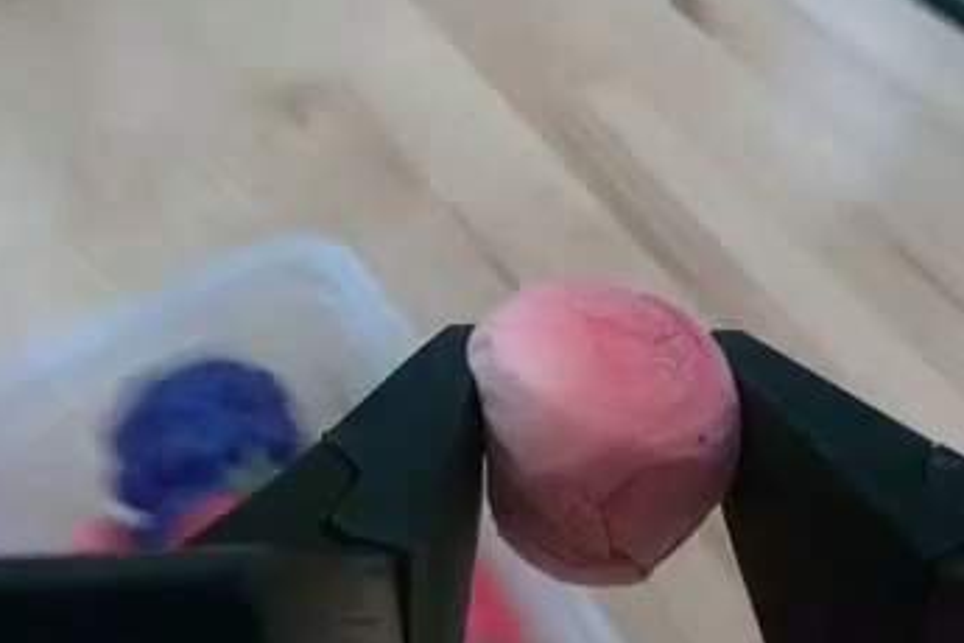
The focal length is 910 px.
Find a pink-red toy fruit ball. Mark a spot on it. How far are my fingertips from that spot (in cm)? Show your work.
Where the fingertips would meet: pixel (610, 379), depth ≈ 11.0 cm
Pink-red toy fruit ball: pixel (596, 364), depth ≈ 8.8 cm
Ahead = object depth - fingertip depth = 8.8 - 11.0 = -2.2 cm
Right of the fingertips ≈ -0.3 cm
Down from the fingertips ≈ -0.5 cm
Total distance = √(ahead² + right² + down²) = √((-2.2)² + (-0.3)² + (-0.5)²) = 2.3 cm
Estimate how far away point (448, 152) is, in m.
0.347
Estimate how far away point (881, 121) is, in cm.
35.3
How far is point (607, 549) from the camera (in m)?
0.089
